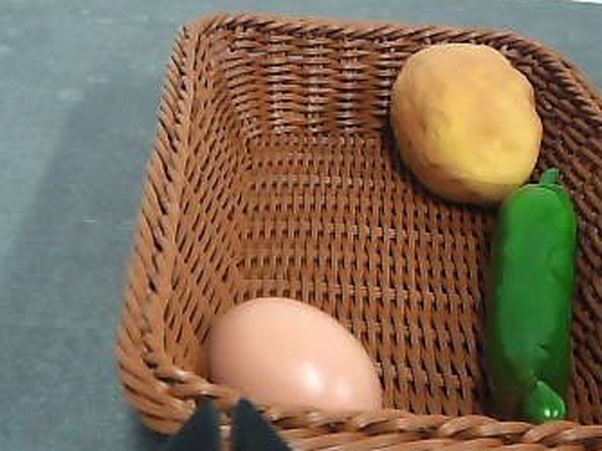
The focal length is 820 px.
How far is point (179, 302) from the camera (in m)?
0.247
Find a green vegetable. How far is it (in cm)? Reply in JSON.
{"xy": [530, 291], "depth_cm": 29.1}
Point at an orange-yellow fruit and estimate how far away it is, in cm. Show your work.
Location: (465, 121)
Edges: (390, 124), (541, 124)
Span in the image = 541 - 390 = 151 px
Actual span ≈ 6.8 cm
Distance from the camera = focal length * actual span / span in the image = 820 * 6.8 / 151 = 36.9 cm
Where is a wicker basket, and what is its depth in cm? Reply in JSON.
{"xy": [179, 246], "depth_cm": 26.2}
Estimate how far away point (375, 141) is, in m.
0.432
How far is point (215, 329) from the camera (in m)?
0.256
